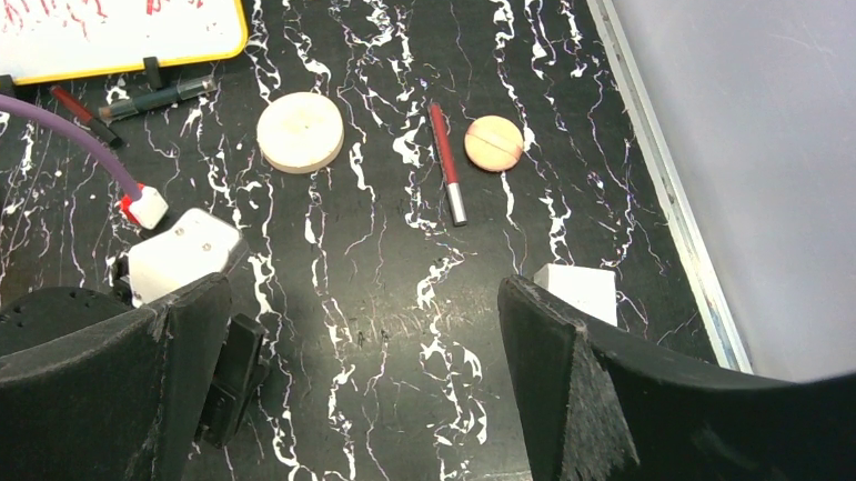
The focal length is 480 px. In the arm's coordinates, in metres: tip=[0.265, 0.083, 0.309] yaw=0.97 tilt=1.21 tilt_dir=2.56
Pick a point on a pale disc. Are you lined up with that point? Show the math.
Pale disc: pixel (301, 120)
Going straight down, the gripper lands at: (392, 358)
Gap right in the image ≈ -0.090 m
Gap up in the image ≈ 0.233 m
Image right, in the arm's axes = (cos(yaw), sin(yaw)) = (cos(0.97), sin(0.97)) = (0.565, 0.825)
Image up, in the arm's axes = (-sin(yaw), cos(yaw)) = (-0.825, 0.565)
Move = gap right × image right + gap up × image up = -0.090 × (0.565, 0.825) + 0.233 × (-0.825, 0.565) = (-0.243, 0.057) m
Target = tip + move = (0.265, 0.083) + (-0.243, 0.057) = (0.022, 0.140) m
Distance to move = √((-0.243)² + 0.057²) = 0.250 m
Lined up (within 0.02 m)? 0.250 ≥ 0.02, so no
